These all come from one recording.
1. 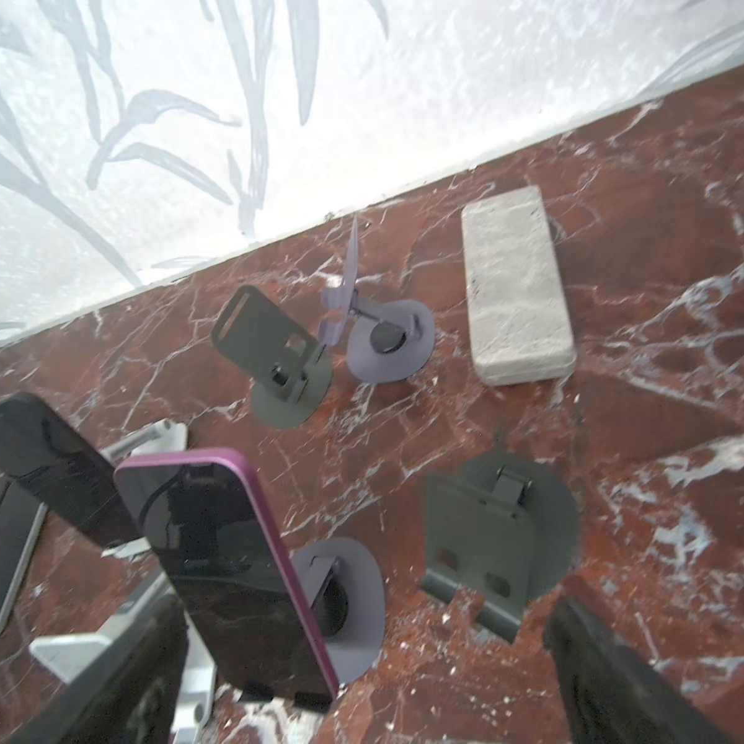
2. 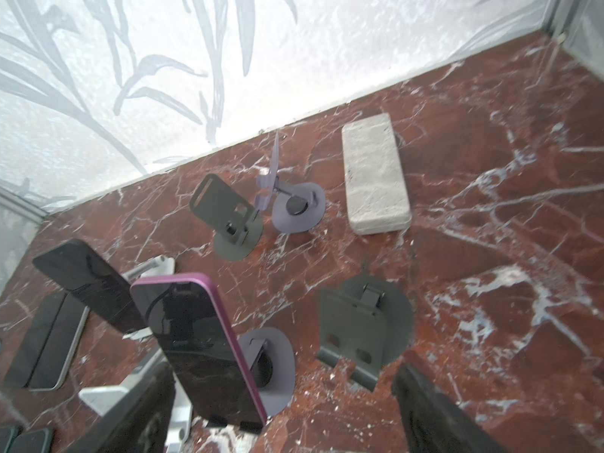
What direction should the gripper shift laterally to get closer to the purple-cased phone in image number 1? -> left
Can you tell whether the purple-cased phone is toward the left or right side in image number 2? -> left
